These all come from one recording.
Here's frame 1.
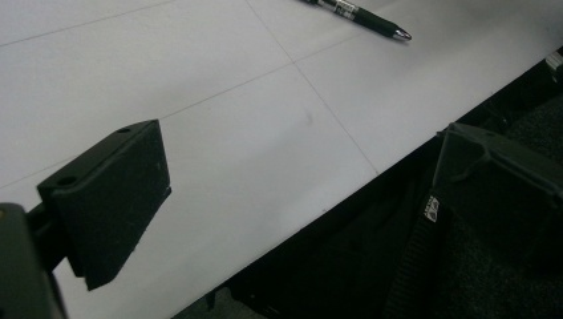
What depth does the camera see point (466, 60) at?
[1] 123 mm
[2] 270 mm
[2] 270 mm
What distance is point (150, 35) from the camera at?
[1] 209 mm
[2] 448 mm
[1] 209 mm
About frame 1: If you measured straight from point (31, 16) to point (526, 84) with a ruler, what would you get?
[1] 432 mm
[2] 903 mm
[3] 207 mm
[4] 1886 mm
[1] 432 mm
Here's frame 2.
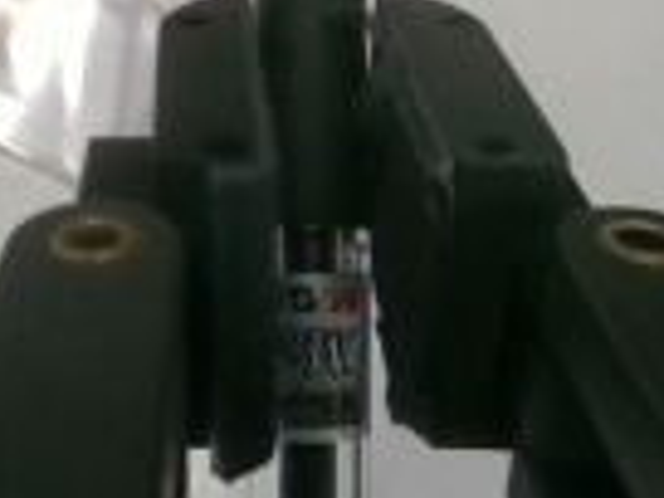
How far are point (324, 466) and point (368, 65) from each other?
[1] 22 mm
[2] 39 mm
[2] 39 mm
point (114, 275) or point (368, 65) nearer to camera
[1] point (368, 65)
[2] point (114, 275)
[2] point (114, 275)
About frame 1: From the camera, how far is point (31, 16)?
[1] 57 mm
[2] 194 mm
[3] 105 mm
[2] 194 mm
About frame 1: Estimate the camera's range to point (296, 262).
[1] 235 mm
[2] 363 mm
[1] 235 mm
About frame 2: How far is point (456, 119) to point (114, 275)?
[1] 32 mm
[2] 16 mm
[1] 32 mm
